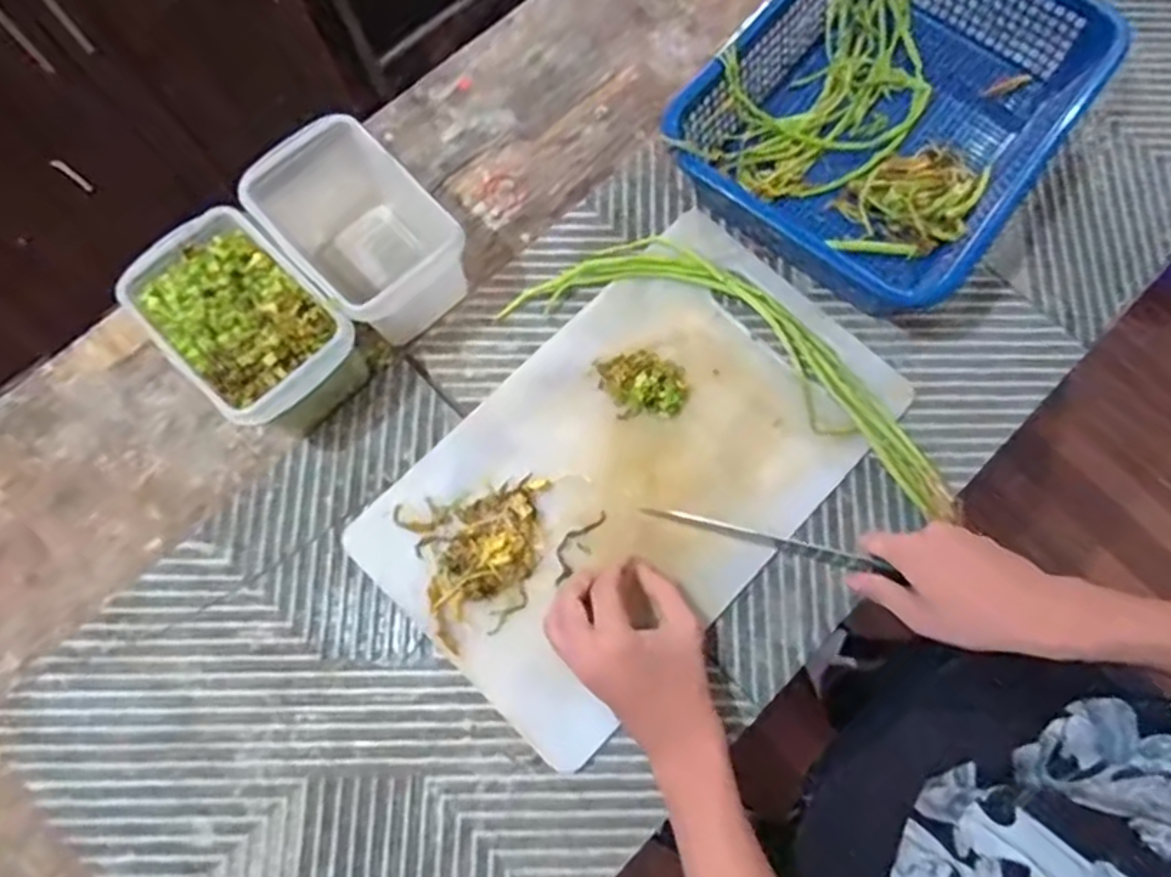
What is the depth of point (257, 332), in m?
0.573
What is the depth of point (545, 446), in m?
0.628
